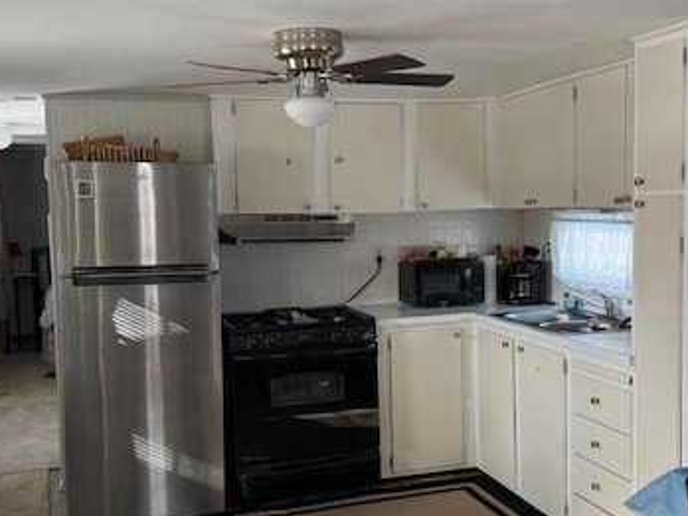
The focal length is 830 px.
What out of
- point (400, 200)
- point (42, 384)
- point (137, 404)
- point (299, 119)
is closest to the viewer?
point (299, 119)

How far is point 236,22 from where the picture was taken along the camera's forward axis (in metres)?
2.83

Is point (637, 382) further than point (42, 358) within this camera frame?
No

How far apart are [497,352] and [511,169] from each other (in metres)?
1.08

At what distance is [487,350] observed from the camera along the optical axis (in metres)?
4.63

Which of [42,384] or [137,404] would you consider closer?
[137,404]

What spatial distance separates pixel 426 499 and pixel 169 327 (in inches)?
64.3

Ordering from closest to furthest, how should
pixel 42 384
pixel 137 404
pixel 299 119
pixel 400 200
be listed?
1. pixel 299 119
2. pixel 137 404
3. pixel 400 200
4. pixel 42 384

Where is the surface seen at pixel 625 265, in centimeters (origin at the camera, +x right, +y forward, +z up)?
(147, 429, -4)

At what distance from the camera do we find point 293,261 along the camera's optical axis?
504cm

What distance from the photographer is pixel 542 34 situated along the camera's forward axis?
3102mm

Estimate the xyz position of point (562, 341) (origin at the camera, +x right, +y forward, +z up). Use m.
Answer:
(1.02, 3.84, -0.39)

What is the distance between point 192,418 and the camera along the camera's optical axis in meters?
4.20

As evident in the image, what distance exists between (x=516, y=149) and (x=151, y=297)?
7.16 feet

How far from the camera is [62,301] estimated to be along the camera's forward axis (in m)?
3.99

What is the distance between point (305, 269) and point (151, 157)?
4.25ft

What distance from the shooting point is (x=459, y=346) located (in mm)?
4759

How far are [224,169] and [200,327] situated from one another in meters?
0.94

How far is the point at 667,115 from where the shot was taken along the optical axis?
308 cm

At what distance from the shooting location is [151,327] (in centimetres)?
411

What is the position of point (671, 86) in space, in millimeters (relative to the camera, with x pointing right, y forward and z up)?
(1210, 3050, 635)

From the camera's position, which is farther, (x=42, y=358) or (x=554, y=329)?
(x=42, y=358)

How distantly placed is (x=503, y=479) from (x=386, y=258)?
1535 millimetres
